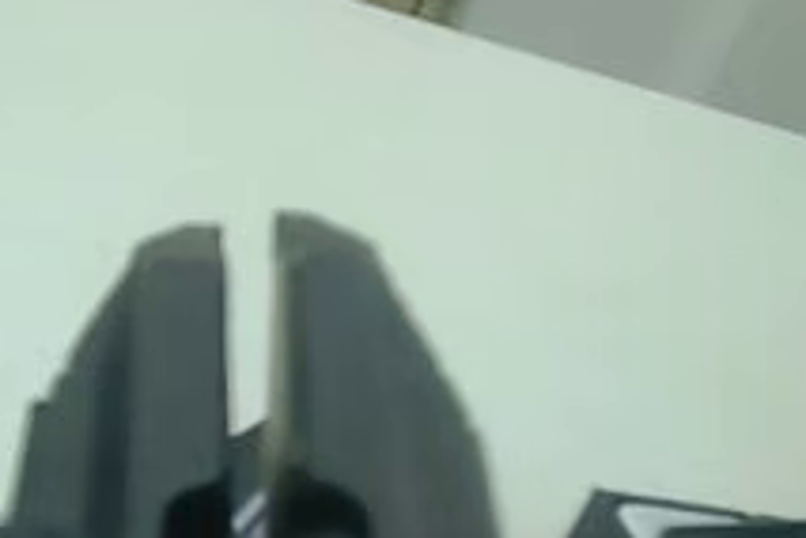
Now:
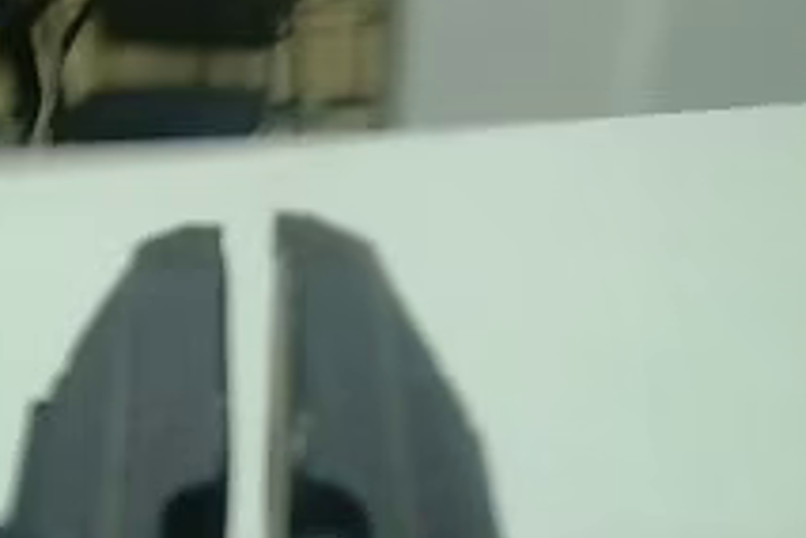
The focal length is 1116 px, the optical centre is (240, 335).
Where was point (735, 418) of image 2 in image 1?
[641, 349]
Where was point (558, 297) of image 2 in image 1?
[518, 201]
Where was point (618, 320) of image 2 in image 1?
[567, 238]
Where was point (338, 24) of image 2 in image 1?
out of view
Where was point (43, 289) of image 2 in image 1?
[16, 14]
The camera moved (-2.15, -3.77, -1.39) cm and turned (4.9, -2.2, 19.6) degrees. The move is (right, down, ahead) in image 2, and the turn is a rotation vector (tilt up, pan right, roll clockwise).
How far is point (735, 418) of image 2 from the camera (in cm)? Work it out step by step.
Same point in image 1: (641, 349)
Lens distortion: small
Corrected for the turn = (641, 349) rotated by (-4.9, 2.2, -19.6) degrees = (686, 299)
Disparity in y = 299 - 418 = -119 px
Pixels from centre = 299 - 335 = -36 px
Depth = (focal length × move down - pixels from centre × move ahead) / disparity = (1116 × (-3.77) - (-36) × (-1.39)) / (-119) = (-4207.32 - 50.04) / (-119) = -4257.36 / (-119) = 35.8 cm
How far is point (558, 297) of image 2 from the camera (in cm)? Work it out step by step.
Same point in image 1: (518, 201)
Lens distortion: small
Corrected for the turn = (518, 201) rotated by (-4.9, 2.2, -19.6) degrees = (515, 202)
Disparity in y = 202 - 297 = -95 px
Pixels from centre = 202 - 335 = -133 px
Depth = (focal length × move down - pixels from centre × move ahead) / disparity = (1116 × (-3.77) - (-133) × (-1.39)) / (-95) = (-4207.32 - 184.87) / (-95) = -4392.19 / (-95) = 46.2 cm
